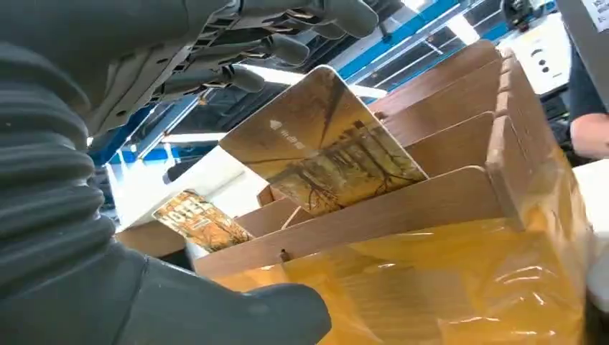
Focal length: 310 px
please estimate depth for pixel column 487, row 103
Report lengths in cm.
17.7
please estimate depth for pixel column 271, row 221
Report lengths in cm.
19.1
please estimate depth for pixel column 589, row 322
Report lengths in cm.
8.2
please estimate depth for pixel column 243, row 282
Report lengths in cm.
17.6
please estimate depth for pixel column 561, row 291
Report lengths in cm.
7.9
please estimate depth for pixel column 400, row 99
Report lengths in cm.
24.3
